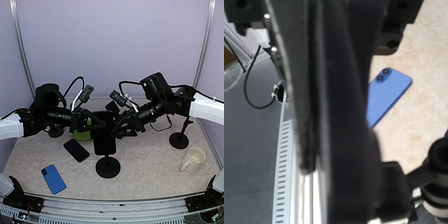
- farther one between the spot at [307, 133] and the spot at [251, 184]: The spot at [251, 184].
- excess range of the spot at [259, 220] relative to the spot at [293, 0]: 367 mm.
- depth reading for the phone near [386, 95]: 449 mm.
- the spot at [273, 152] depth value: 514 mm.
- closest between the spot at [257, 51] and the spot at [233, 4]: The spot at [233, 4].
